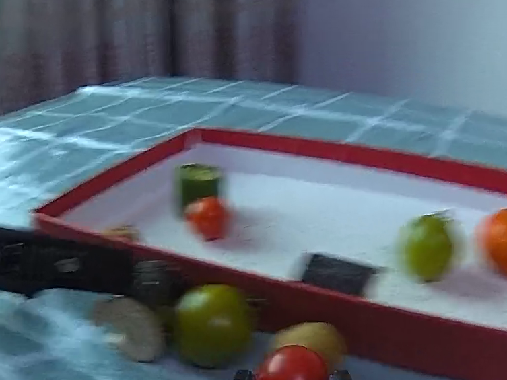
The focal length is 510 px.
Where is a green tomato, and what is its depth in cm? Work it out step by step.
Location: (212, 319)
Edges: (214, 284), (214, 367)
Size in the image = 367 - 284 = 83 px
Physical size ≈ 3.4 cm
Depth = focal length × physical size / size in the image = 510 × 3.4 / 83 = 20.9 cm
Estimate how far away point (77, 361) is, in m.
0.208
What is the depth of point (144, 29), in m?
1.010
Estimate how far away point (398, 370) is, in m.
0.208
